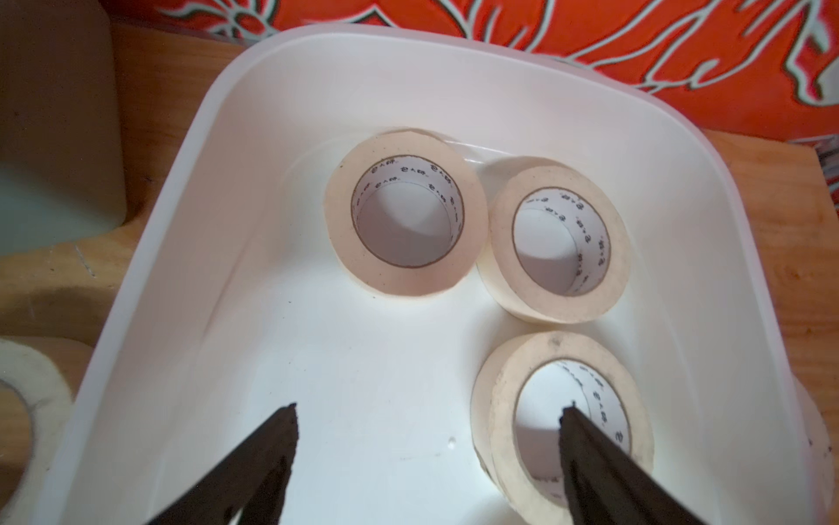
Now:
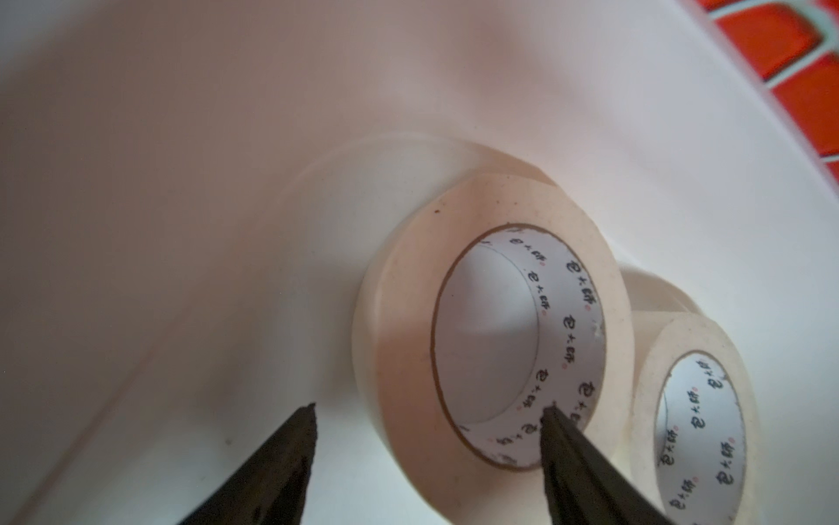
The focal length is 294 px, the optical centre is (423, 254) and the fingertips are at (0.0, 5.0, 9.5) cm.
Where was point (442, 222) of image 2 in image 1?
[345, 169]
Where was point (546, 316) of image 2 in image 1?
[446, 205]
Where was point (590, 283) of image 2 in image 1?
[444, 172]
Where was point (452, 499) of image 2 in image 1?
[381, 282]
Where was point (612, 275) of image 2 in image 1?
[460, 165]
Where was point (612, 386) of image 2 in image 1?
[471, 220]
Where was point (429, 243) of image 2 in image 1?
[342, 181]
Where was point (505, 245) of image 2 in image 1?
[403, 175]
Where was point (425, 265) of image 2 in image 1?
[343, 191]
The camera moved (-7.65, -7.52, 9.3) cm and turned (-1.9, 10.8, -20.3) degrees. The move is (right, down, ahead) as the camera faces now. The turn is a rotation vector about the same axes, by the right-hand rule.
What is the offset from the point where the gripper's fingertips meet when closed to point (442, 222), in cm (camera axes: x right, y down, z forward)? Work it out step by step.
Same point in image 1: (345, 169)
Lens distortion: small
Without the rotation = (345, 169) rotated by (1.9, -10.8, 20.3) degrees = (322, 119)
Shift in x = 322 − 442 = -120 px
Pixels from centre = 322 − 423 = -101 px
Depth = (focal length × move right − pixels from centre × move ahead) / shift = (294 × (-7.65) − (-101) × 9.3) / (-120) = (-2249.1 − (-939.3)) / (-120) = -1309.8 / (-120) = 10.9 cm
Right of the camera = (x − centre x) × depth / focal length = (442 − 423) × 10.9 / 294 = 0.7 cm
Down from the camera = (y − centre y) × depth / focal length = (222 − 254) × 10.9 / 294 = -1.2 cm
From the fingertips = (right, down, depth) − fingertips = (0.7, -1.2, 10.9) − (0.0, 5.0, 9.5) = (0.7, -6.2, 1.4) cm
Would the fingertips close on that exact spot? no
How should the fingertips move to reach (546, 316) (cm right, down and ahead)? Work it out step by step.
Same point in image 1: (446, 205)
Lens distortion: small
Without the rotation = (446, 205) rotated by (1.9, -10.8, 20.3) degrees = (409, 197)
Shift in x = 409 − 546 = -137 px
Pixels from centre = 409 − 423 = -14 px
Depth = (focal length × move right − pixels from centre × move ahead) / shift = (294 × (-7.65) − (-14) × 9.3) / (-137) = (-2249.1 − (-130.2)) / (-137) = -2118.9 / (-137) = 15.5 cm
Right of the camera ≈ 6.5 cm
Down from the camera ≈ 3.0 cm
From the fingertips = (right, down, depth) − fingertips = (6.5, 3.0, 15.5) − (0.0, 5.0, 9.5) = (6.5, -2.0, 6.0) cm
Would the fingertips close on that exact spot? no
